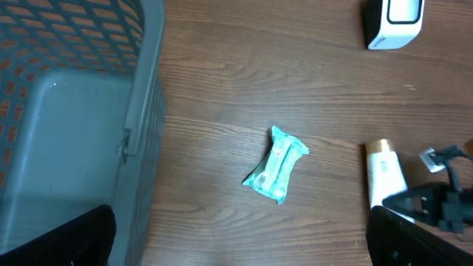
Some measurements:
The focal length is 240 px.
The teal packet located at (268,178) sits 35.6 cm from the gripper's fingertips.
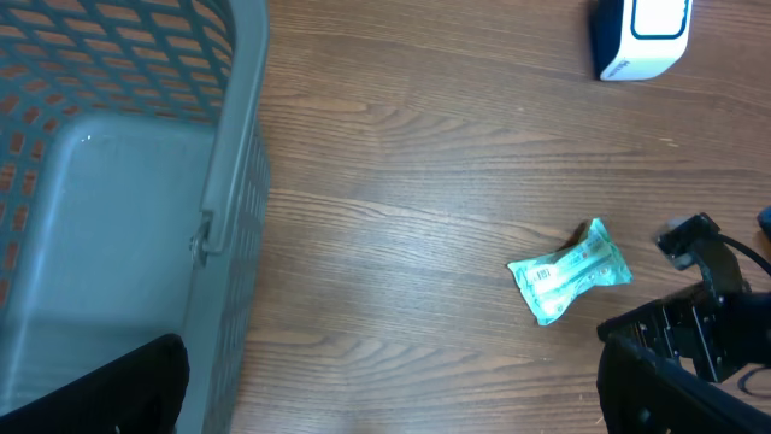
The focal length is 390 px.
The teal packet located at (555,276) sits 42.7 cm from the gripper's fingertips.
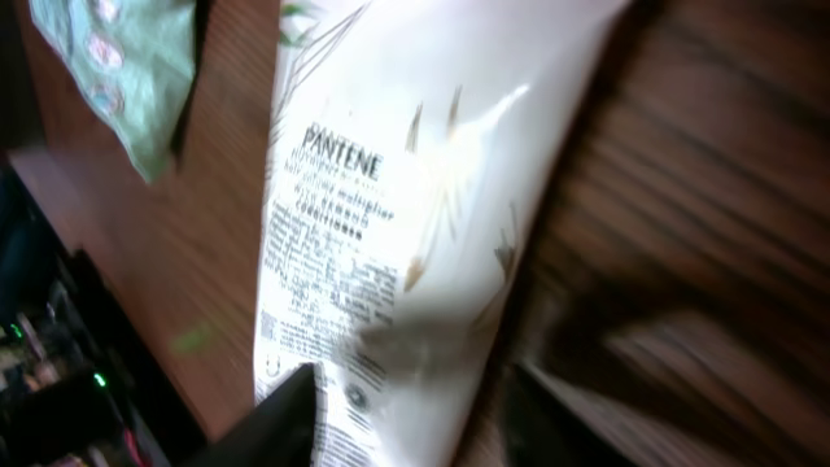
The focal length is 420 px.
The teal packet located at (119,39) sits 15.1 cm from the gripper's fingertips.
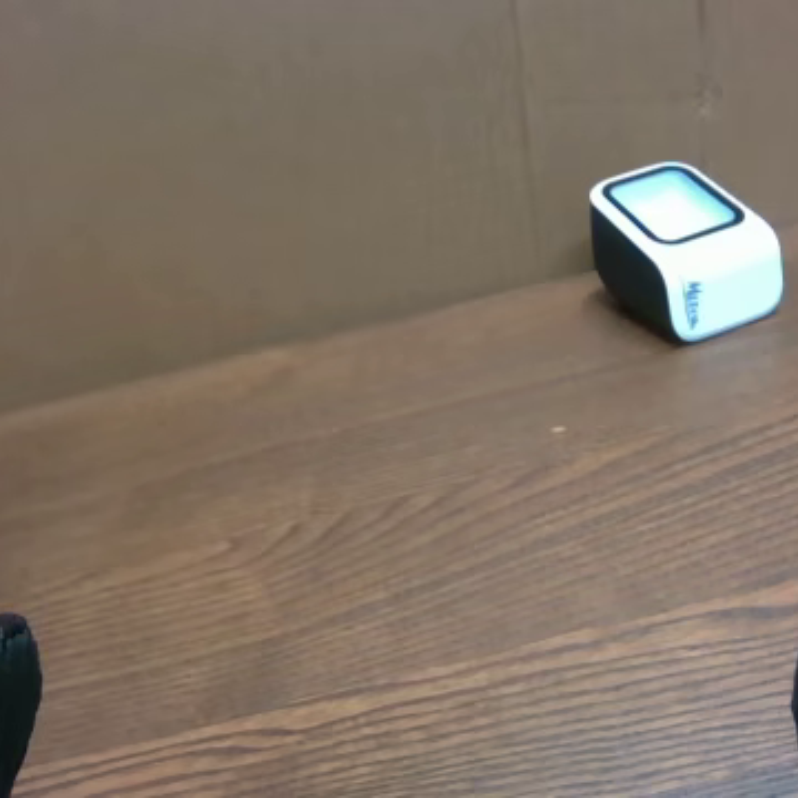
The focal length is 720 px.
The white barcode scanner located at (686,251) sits 43.5 cm from the gripper's fingertips.
